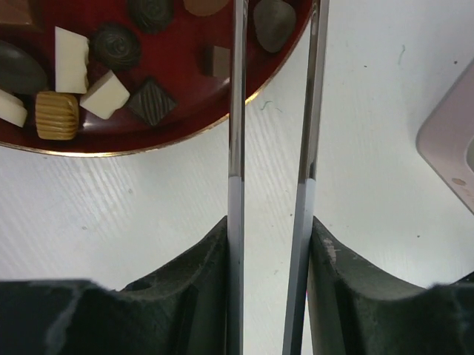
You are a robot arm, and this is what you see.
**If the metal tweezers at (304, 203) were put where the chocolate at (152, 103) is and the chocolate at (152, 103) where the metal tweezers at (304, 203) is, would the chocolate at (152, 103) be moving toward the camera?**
yes

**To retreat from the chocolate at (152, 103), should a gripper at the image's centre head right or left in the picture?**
right

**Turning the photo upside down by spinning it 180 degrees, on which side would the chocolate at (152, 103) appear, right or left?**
right

